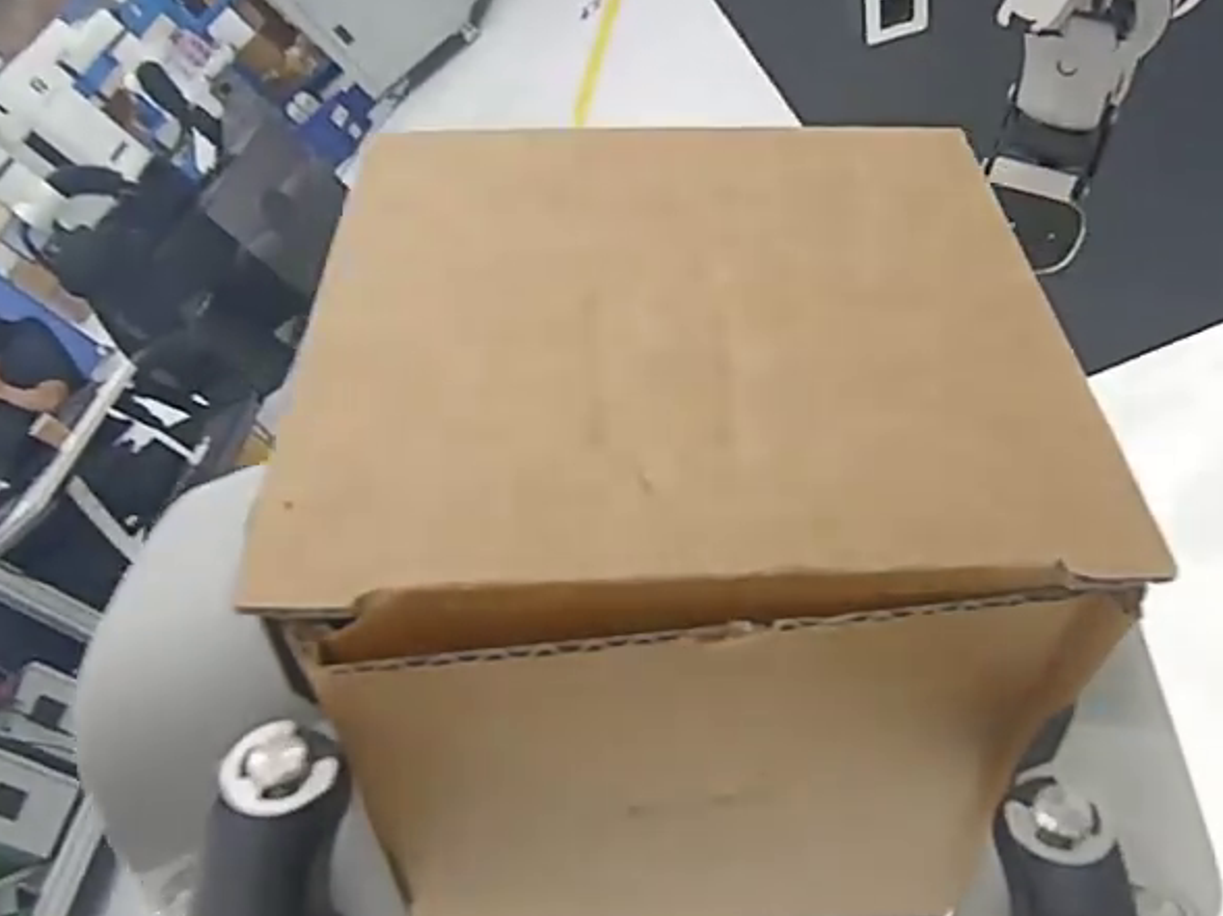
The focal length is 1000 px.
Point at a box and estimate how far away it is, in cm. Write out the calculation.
Location: (684, 590)
Edge pixels: (247, 541), (1156, 529)
Apparent span = √((1156 − 247)² + (541 − 529)²) = 909 px
Real span ≈ 8.2 cm
Distance = focal length × real span ÷ apparent span = 1000 × 8.2 ÷ 909 = 9.0 cm
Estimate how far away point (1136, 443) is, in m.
0.660
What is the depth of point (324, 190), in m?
4.916
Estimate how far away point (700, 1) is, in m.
3.789
